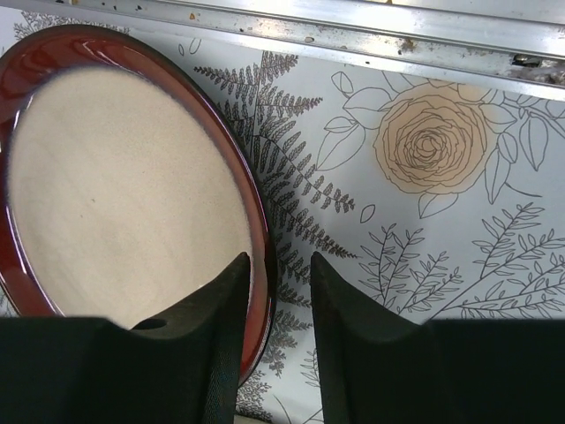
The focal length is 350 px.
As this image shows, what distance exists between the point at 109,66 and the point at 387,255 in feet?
0.509

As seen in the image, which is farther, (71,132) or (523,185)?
(71,132)

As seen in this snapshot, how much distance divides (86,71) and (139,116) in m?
0.038

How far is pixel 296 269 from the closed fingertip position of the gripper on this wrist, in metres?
0.017

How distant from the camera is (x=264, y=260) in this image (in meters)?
0.154

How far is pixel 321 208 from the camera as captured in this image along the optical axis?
15.1 cm

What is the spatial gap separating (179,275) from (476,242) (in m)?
0.139

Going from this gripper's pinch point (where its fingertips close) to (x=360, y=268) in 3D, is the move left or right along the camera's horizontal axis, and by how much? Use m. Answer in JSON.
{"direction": "right", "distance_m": 0.035}

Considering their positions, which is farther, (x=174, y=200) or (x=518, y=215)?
(x=174, y=200)

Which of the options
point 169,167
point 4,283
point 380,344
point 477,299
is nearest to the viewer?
point 380,344

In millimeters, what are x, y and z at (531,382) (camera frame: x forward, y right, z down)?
(31, 22, 15)

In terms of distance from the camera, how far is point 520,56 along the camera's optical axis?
0.122m

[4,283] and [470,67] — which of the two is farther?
[4,283]

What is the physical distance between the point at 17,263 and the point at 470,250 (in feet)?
0.864

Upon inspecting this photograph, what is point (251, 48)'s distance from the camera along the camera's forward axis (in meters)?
0.144

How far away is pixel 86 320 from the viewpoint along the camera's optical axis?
35 millimetres

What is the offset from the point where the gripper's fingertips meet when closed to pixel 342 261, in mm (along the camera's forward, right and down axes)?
(4, 28, 1)

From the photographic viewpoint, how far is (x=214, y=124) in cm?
14.8

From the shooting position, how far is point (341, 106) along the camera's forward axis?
0.137 metres

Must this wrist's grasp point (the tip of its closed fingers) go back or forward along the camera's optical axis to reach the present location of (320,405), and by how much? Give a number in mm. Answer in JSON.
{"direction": "forward", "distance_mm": 29}

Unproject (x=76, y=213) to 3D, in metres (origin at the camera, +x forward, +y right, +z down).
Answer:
(0.197, -0.118, -0.001)

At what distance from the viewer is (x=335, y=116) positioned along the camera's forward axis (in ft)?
0.454

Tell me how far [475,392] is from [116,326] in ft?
0.120

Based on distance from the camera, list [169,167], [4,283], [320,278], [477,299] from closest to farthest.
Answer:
[320,278], [477,299], [169,167], [4,283]

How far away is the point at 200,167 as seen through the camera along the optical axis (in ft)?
0.525

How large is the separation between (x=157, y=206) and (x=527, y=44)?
16.8 centimetres

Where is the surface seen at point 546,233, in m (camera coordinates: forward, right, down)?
(0.121, 0.093, 0.006)
